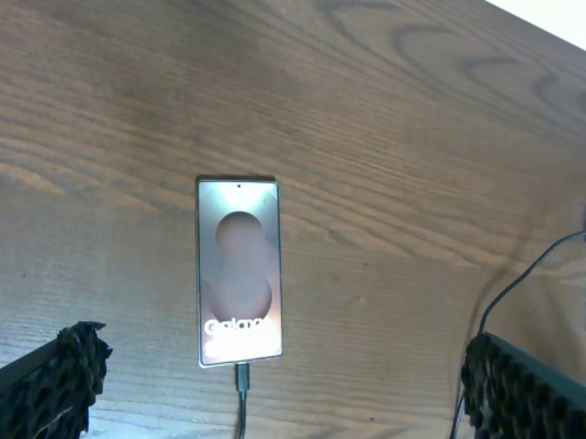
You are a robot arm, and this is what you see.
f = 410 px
Aligning the TCP with the phone at (237, 200) requires a shift to the left.
Depth-wise, along the approach, the phone at (237, 200) lies in front of the fingers by 27.0 cm.
